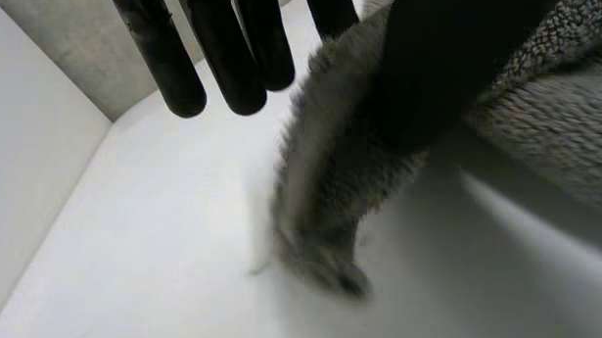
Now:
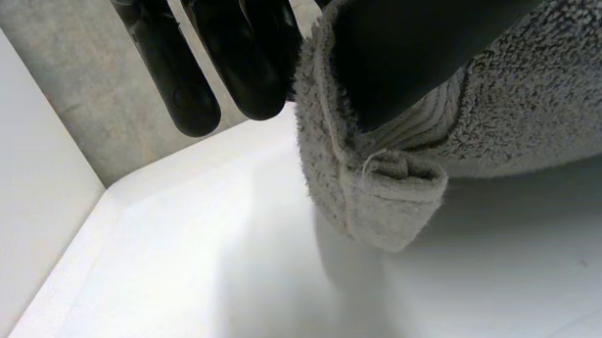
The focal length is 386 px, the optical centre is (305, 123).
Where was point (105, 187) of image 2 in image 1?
[111, 122]
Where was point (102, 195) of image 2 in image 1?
[110, 128]
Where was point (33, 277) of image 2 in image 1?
[60, 192]
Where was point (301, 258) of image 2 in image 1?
[259, 125]
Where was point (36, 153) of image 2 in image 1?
[41, 95]
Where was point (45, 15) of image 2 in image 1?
out of view
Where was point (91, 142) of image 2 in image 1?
[90, 84]
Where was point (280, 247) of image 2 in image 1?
[244, 122]
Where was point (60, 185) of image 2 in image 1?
[69, 121]
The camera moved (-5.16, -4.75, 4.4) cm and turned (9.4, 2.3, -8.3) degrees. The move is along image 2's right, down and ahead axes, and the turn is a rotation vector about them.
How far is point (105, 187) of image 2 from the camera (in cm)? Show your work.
Same point in image 1: (111, 122)
Lens distortion: small
Without the rotation = (111, 122) rotated by (-9.4, -2.3, 8.3) degrees = (87, 156)
Shift in y = 156 - 187 = -31 px
Pixels from centre = 156 - 123 = 33 px
Depth = (focal length * move down - pixels from centre * move ahead) / shift = (386 * (-4.75) - 33 * 4.4) / (-31) = (-1833.5 - 145.2) / (-31) = -1978.7 / (-31) = 63.8 cm
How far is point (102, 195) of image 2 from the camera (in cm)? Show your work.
Same point in image 1: (110, 128)
Lens distortion: small
Without the rotation = (110, 128) rotated by (-9.4, -2.3, 8.3) degrees = (85, 162)
Shift in y = 162 - 195 = -33 px
Pixels from centre = 162 - 123 = 39 px
Depth = (focal length * move down - pixels from centre * move ahead) / shift = (386 * (-4.75) - 39 * 4.4) / (-33) = (-1833.5 - 171.6) / (-33) = -2005.1 / (-33) = 60.8 cm
